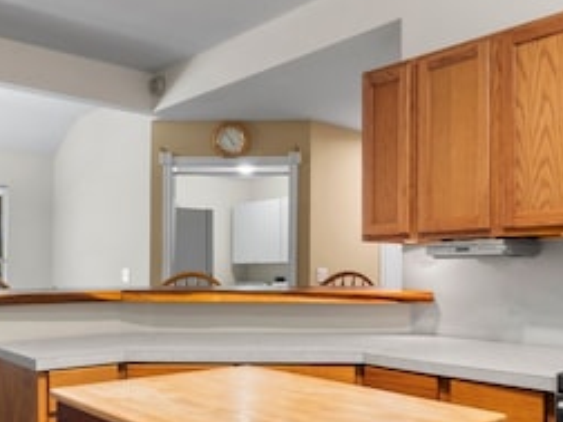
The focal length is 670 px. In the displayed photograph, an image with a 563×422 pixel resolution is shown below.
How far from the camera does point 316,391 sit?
5.20 feet

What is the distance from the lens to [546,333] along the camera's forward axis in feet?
8.18

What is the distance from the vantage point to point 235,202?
660 cm

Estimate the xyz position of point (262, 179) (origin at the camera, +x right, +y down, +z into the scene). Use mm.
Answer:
(-165, -275, 6703)

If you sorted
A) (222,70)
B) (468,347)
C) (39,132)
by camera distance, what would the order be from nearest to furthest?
(468,347), (222,70), (39,132)

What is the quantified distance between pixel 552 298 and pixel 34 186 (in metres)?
5.62

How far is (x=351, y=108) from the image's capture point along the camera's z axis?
5022mm

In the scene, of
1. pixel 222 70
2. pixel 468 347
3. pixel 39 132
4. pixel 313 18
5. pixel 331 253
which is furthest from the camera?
pixel 39 132

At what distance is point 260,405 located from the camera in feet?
4.71

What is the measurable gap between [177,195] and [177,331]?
2.74 meters

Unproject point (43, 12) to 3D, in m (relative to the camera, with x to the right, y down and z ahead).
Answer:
(-1.33, -1.10, 4.11)

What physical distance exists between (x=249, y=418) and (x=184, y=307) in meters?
1.75

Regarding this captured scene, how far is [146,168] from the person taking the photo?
538cm

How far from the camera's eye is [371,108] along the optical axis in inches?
115

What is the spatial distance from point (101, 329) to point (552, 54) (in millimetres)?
2153

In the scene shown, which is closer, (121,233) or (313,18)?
(313,18)

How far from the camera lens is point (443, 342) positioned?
262cm

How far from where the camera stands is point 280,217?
5782 mm

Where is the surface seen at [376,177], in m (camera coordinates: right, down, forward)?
(0.41, -0.13, 2.85)

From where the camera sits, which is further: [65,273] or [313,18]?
[65,273]

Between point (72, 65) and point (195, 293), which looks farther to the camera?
point (72, 65)

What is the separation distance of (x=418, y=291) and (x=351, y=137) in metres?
2.79

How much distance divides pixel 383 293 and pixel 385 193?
0.44 m
